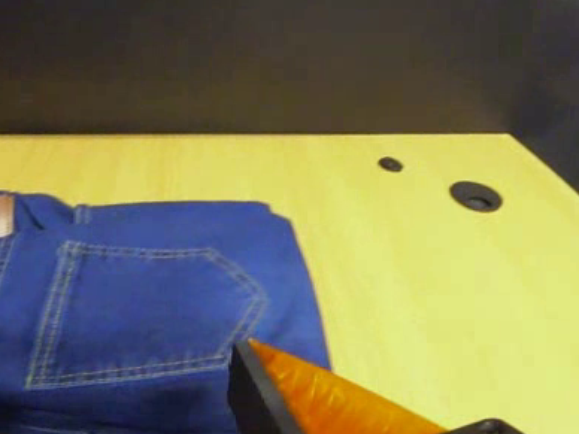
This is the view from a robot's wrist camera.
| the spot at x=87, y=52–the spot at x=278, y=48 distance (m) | 0.195 |
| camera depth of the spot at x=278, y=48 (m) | 0.460 |
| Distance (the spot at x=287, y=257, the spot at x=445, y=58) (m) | 0.367 |
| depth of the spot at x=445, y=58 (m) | 0.528 |
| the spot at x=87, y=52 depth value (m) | 0.411 |
